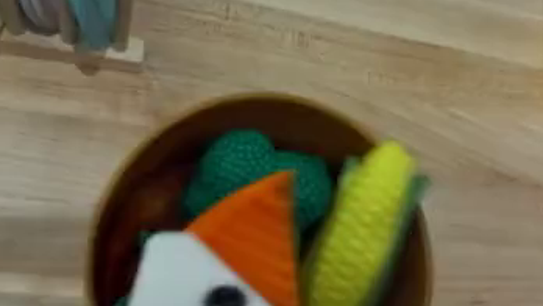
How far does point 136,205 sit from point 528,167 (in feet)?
0.91

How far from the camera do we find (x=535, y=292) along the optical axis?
363mm

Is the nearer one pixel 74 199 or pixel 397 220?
pixel 397 220

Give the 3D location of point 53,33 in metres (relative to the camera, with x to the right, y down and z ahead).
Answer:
(-0.111, -0.061, 0.298)

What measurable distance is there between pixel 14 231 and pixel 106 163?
55mm

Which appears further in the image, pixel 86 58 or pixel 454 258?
pixel 454 258

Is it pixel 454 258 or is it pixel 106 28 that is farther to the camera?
pixel 454 258

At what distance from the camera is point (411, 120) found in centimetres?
37.1

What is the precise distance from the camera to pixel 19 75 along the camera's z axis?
306 millimetres

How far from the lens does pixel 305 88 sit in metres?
0.35

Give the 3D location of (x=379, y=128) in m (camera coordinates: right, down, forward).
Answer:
(0.070, -0.016, 0.362)

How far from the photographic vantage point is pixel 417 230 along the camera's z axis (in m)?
0.24

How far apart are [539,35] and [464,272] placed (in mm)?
199

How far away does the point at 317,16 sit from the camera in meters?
0.37

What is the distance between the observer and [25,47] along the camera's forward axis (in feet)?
1.01

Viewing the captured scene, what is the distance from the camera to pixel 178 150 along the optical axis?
249 mm

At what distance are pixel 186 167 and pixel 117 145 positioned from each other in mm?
65

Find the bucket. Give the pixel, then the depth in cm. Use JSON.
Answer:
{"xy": [131, 203], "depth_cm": 24.1}
